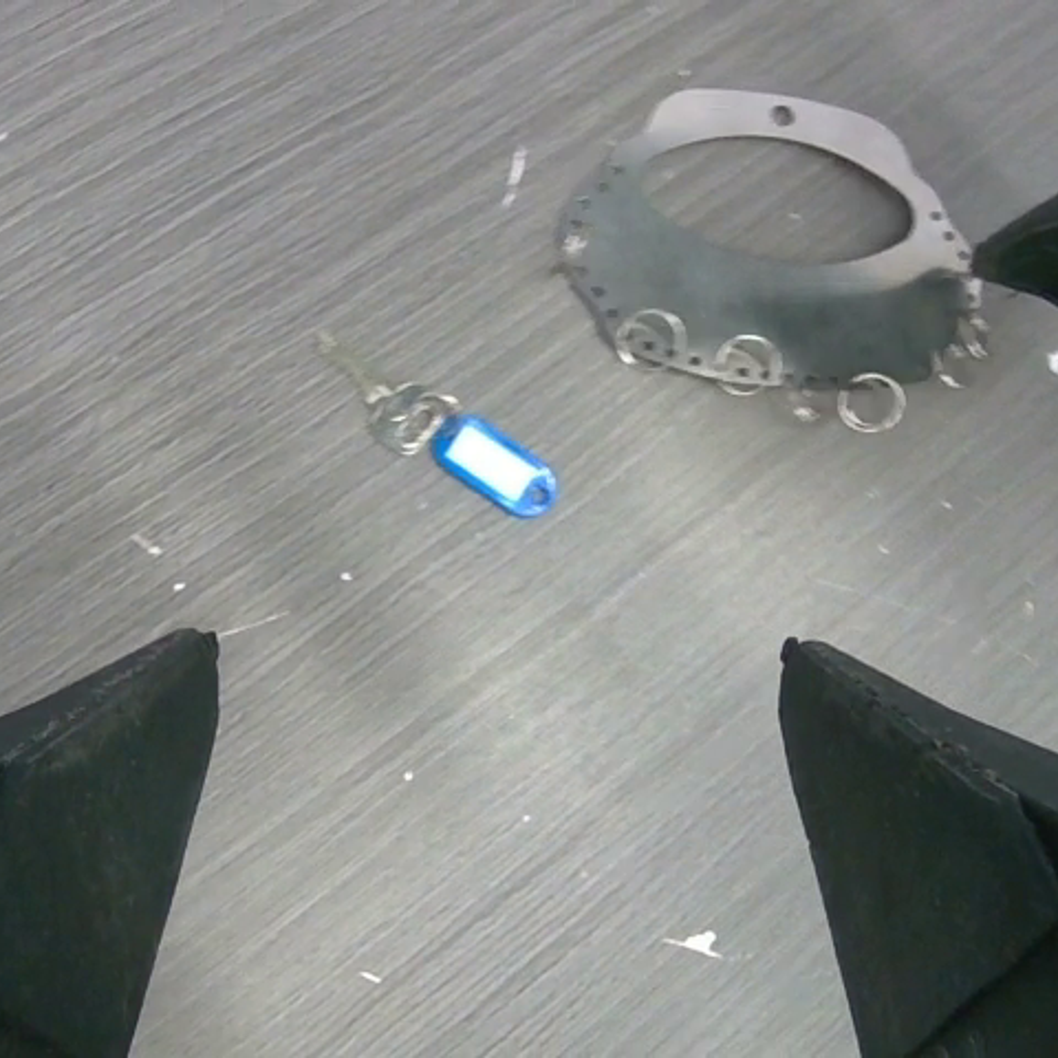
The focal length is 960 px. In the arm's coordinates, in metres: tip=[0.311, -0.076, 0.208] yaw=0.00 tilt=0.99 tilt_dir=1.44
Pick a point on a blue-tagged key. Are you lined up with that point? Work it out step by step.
Blue-tagged key: at (481, 457)
Spot straight below the gripper: (401, 642)
Error right in the picture ≈ 0.027 m
Error up in the picture ≈ 0.065 m
Picture right, in the arm's axes = (cos(yaw), sin(yaw)) = (cos(0.00), sin(0.00)) = (1.000, 0.000)
Picture up, in the arm's axes = (-sin(yaw), cos(yaw)) = (0.000, 1.000)
Move = error right × picture right + error up × picture up = 0.027 × (1.000, 0.000) + 0.065 × (0.000, 1.000) = (0.027, 0.065) m
Target = tip + move = (0.311, -0.076) + (0.027, 0.065) = (0.338, -0.011) m
Length of the move = √(0.027² + 0.065²) = 0.070 m
Lined up (within 0.02 m)? 0.070 ≥ 0.02, so no
